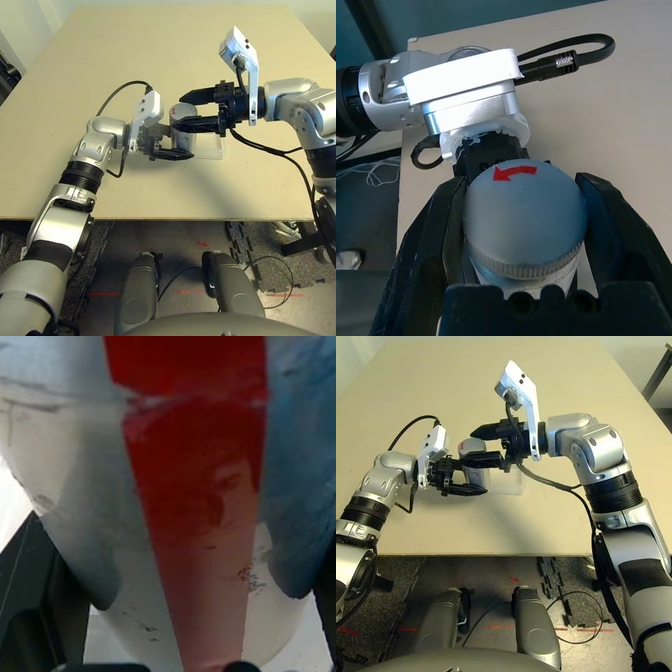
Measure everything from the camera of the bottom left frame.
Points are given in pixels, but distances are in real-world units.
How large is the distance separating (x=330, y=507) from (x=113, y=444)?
38 millimetres

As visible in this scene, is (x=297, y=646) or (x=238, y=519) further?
(x=297, y=646)

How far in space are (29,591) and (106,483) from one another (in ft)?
0.112

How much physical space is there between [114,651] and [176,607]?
11.7 centimetres

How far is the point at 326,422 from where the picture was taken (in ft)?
0.184

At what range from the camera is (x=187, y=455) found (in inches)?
2.14

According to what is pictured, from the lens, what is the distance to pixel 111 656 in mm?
191

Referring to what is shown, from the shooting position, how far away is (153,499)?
60mm

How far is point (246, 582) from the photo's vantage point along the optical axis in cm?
8.0

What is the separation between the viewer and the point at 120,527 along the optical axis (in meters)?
0.066

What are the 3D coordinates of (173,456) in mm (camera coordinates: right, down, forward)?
(1, -5, 54)

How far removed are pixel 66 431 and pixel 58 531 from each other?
0.086 ft

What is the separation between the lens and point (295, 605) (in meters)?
0.101

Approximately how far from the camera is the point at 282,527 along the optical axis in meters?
0.071

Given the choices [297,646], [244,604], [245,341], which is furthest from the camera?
[297,646]

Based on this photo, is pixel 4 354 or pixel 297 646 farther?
pixel 297 646

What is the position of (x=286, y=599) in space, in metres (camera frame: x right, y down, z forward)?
(0.022, 0.018, 0.094)

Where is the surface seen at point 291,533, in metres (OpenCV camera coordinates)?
(0.018, 0.004, 0.074)

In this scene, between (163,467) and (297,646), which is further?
(297,646)

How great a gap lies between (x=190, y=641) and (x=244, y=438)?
0.053m

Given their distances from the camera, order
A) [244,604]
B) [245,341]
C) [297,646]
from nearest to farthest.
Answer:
[245,341] < [244,604] < [297,646]

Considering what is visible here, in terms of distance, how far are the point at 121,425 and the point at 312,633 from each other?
168 millimetres

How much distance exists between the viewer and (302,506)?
69 mm
